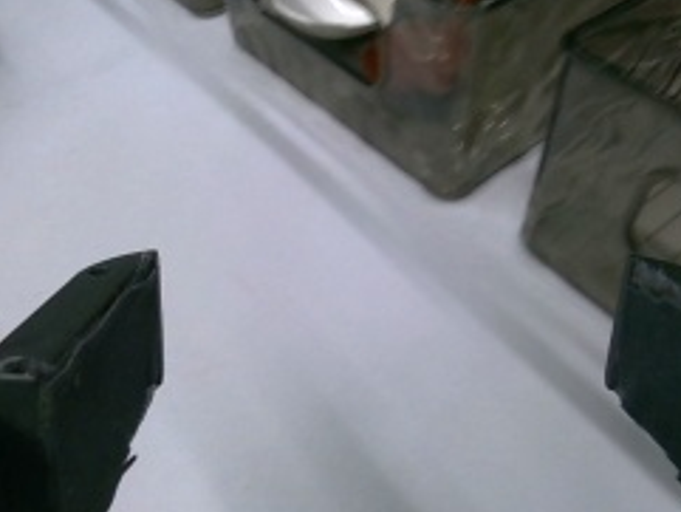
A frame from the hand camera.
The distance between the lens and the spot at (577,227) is 0.178 m.
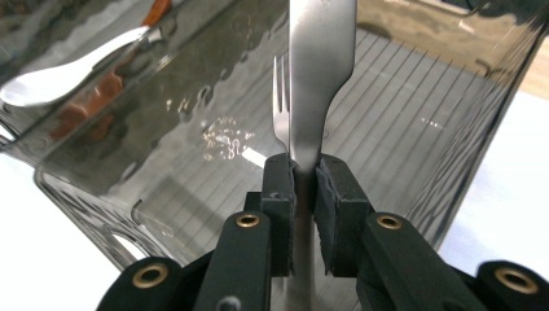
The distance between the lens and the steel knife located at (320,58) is 0.084 m.
